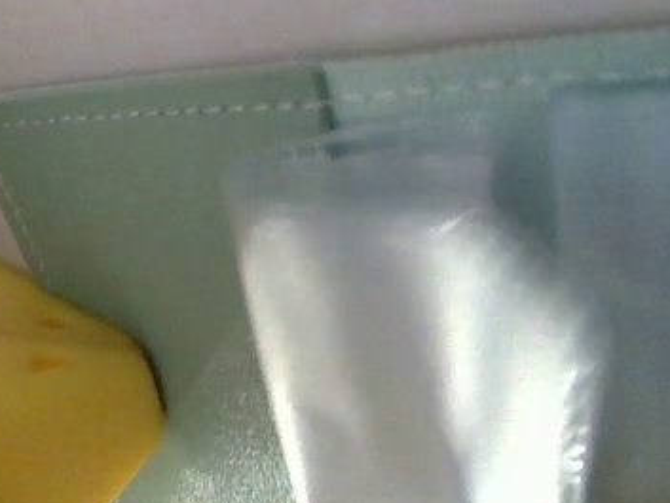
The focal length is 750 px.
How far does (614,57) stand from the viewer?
6.1 centimetres

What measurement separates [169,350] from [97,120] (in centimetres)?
3.4

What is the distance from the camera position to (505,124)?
0.067m

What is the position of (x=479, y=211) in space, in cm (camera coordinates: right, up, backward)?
(1.3, 0.3, -7.0)

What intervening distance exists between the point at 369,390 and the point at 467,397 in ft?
0.036

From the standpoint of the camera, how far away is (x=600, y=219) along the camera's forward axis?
67 mm

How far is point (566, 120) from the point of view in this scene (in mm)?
65

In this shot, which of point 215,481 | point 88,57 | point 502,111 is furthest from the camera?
point 215,481

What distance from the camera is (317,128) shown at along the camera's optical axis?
3.00 inches

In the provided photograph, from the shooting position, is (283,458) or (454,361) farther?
(283,458)

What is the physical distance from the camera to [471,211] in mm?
70

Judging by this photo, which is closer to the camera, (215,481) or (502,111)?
(502,111)

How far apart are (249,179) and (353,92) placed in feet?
0.053

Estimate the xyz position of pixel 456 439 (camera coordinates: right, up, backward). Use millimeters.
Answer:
(13, -20, -81)

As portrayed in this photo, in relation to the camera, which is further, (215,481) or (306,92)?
(215,481)

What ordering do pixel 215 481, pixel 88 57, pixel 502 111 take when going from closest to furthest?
pixel 502 111 < pixel 88 57 < pixel 215 481

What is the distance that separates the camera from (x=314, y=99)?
7.5 centimetres

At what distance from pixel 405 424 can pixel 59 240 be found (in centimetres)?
5.7

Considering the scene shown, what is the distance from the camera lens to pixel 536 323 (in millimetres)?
72

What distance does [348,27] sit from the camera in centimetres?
7.0

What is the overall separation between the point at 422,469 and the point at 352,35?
0.048 m

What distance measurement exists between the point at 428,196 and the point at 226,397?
47 mm

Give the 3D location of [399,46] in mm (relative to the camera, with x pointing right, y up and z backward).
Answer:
(5, 18, -69)
